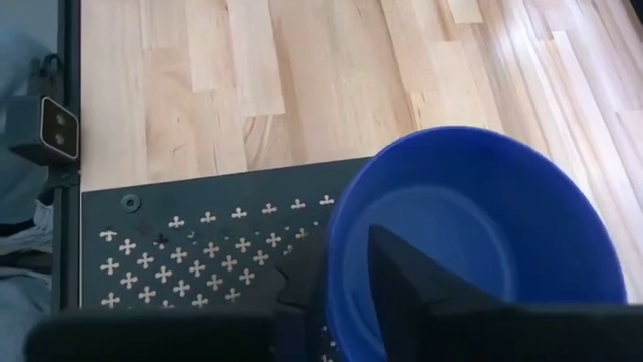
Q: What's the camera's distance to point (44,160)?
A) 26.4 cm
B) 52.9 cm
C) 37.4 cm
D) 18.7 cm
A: A)
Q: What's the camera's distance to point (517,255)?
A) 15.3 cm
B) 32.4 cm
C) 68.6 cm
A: A)
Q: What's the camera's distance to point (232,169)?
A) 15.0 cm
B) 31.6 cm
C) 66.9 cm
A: B)
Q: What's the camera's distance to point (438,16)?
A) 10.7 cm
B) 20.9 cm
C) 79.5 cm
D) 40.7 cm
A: D)
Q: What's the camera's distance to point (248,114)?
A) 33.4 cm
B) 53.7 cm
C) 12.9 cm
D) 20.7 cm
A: A)
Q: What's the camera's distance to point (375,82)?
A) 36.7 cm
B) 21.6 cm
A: A)
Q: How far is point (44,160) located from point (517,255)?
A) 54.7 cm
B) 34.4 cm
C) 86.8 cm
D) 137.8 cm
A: B)
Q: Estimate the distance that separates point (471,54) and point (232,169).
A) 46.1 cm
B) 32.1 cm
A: B)
